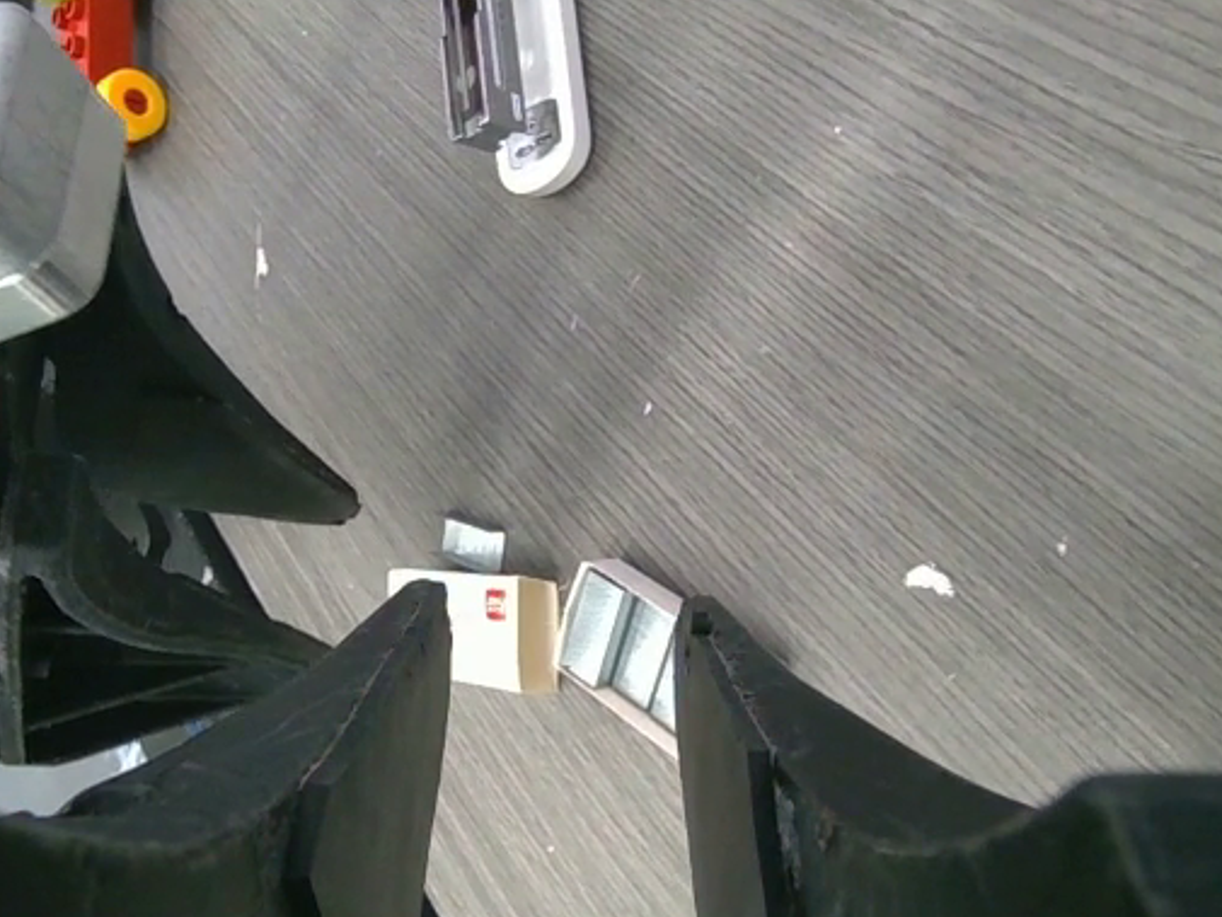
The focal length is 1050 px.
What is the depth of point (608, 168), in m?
0.270
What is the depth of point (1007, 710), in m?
0.201
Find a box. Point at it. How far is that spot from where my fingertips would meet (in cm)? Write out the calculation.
Where the fingertips would meet: pixel (557, 608), depth ≈ 14.9 cm
Box: pixel (480, 627), depth ≈ 28.5 cm
Ahead = object depth - fingertip depth = 28.5 - 14.9 = 13.6 cm
Right of the fingertips ≈ -2.4 cm
Down from the fingertips ≈ 2.1 cm
Distance = √(ahead² + right² + down²) = √(13.6² + (-2.4)² + 2.1²) = 14.0 cm
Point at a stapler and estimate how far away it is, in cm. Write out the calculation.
Position in the image: (511, 39)
Edge pixels: (440, 56), (580, 40)
Apparent size = √((580 - 440)² + (56 - 40)²) = 141 px
Real size ≈ 3.6 cm
Distance = focal length × real size / apparent size = 1050 × 3.6 / 141 = 26.8 cm
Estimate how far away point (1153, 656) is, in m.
0.183
